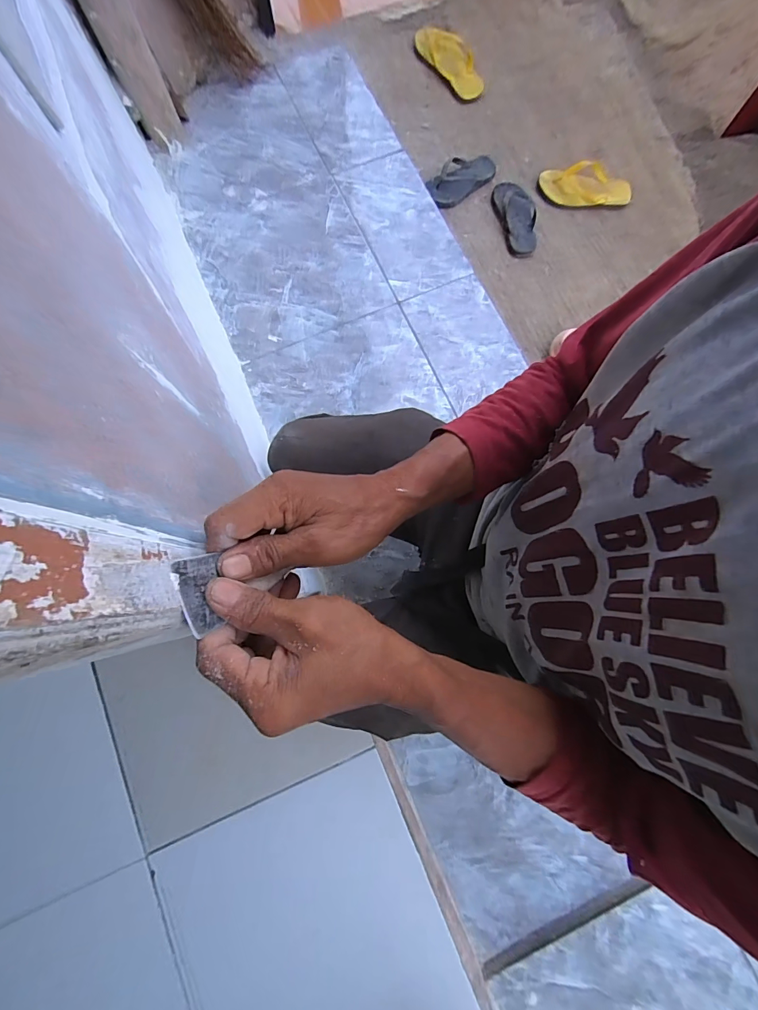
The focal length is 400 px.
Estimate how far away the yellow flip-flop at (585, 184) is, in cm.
102.8
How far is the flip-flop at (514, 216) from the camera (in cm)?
101.6
